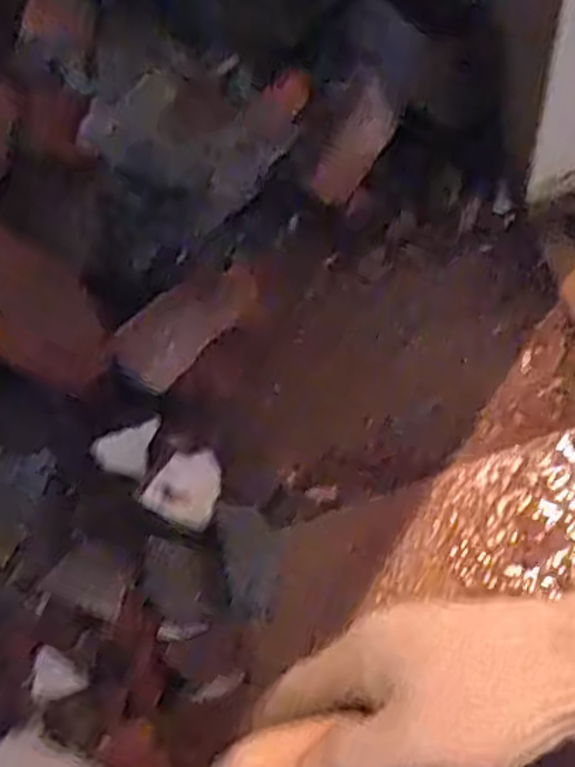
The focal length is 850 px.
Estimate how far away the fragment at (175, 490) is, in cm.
51.0
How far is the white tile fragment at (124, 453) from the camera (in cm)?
52.0
